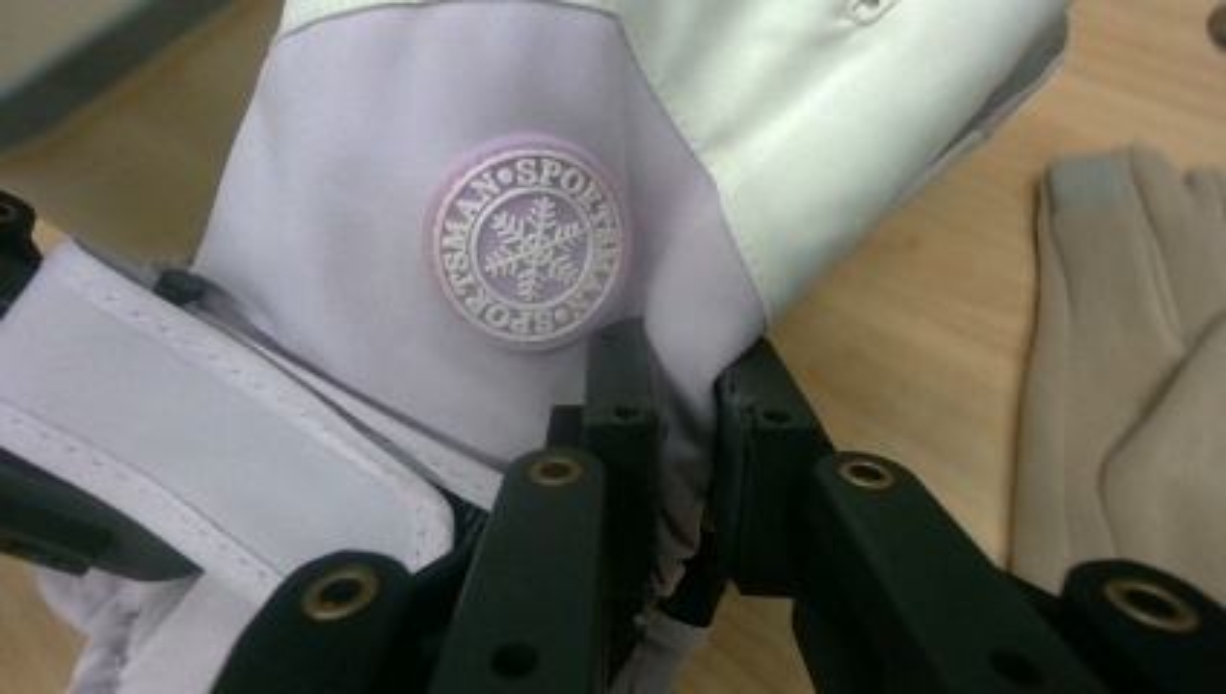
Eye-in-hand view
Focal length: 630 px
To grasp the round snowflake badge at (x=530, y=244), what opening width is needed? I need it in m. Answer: 0.03 m
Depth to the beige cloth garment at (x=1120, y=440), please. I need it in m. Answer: 0.17 m
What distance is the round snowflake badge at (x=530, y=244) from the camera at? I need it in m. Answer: 0.09 m
